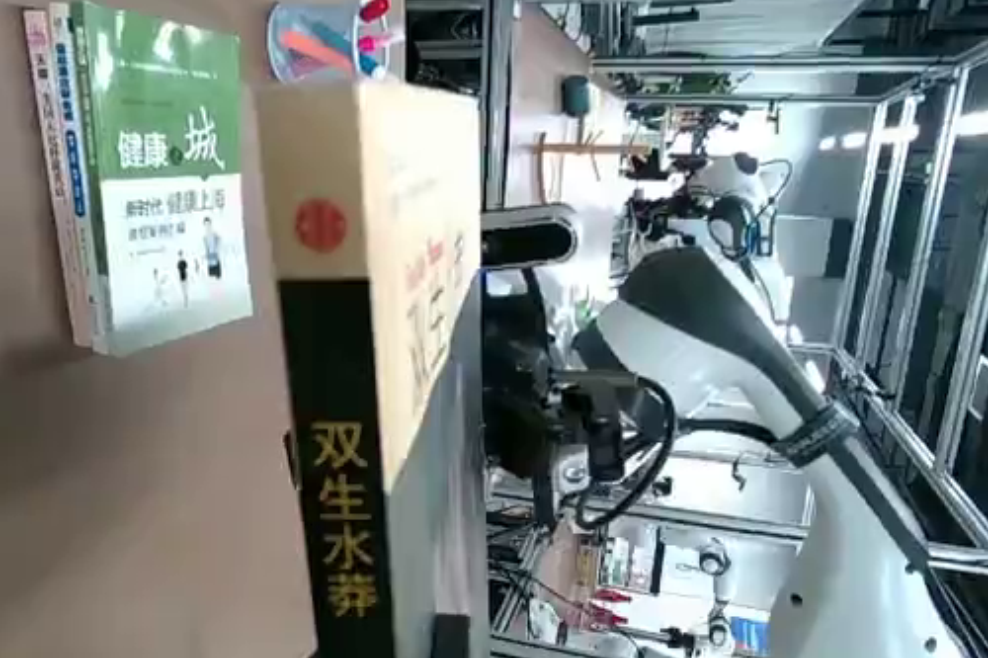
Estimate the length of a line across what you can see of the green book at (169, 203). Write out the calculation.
Physical size ~ 23.9 cm
Edges: (154, 17), (181, 336)
Size in pixels = sqrt((181 - 154)**2 + (336 - 17)**2) = 320 px
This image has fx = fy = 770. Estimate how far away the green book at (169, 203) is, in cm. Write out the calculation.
Depth = focal length * physical size / size in pixels = 770 * 23.9 / 320 = 57.5 cm
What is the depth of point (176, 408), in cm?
70.4
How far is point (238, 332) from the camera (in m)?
0.79
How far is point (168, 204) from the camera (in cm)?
59.5
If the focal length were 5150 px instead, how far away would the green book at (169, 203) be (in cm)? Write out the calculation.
Depth = focal length * physical size / size in pixels = 5150 * 23.9 / 320 = 384.6 cm
